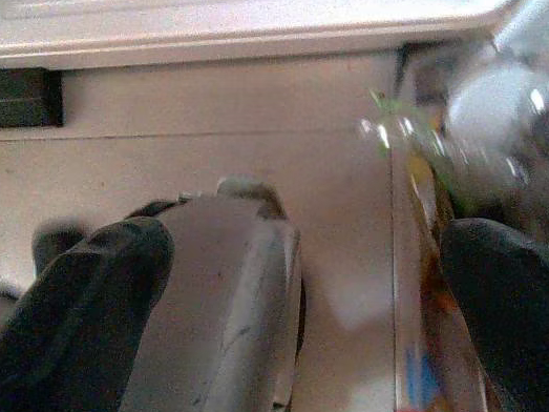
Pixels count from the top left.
For this image, is the camera closer to pixel column 230, row 1 or not, when compared with pixel column 352, row 372? Yes or no? yes
Depth estimate for the tiled floor @ column 159, row 160, please. Measure in m. Number only. 0.524
how far apart the tiled floor @ column 159, row 160 and pixel column 182, row 153
Measure in m. Number only. 0.030
Report the depth value at pixel column 1, row 90. Measure in m. Number only. 0.525
how far past pixel column 497, row 392 is pixel column 66, row 190, depth-wise
Measure in m. Number only. 0.461
Which is closer to where the photo was taken from, pixel column 201, row 15 or pixel column 182, row 153? pixel column 201, row 15
Distance, pixel column 66, row 190 to pixel column 497, row 392? Measure in m. Number only. 0.556
